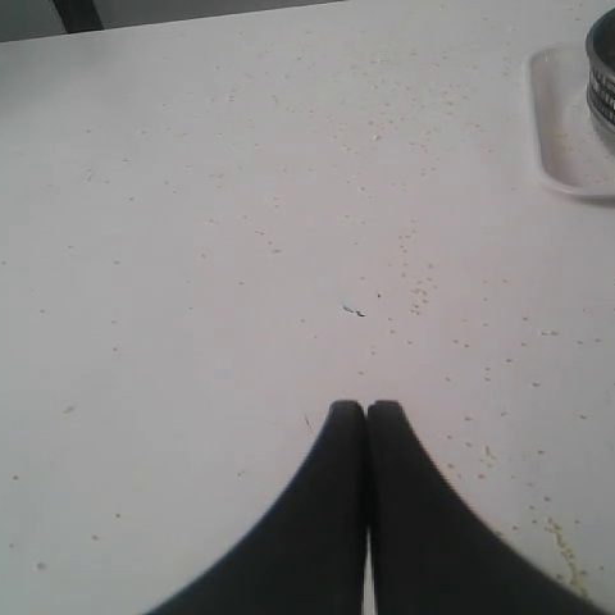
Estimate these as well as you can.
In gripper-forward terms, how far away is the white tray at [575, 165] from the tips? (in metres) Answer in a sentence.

The gripper's remaining advance to be level with the white tray at [575, 165] is 0.301 m.

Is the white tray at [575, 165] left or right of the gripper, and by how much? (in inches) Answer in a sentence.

The arm's lateral step to align the jaws with the white tray at [575, 165] is 5.4 in to the right.

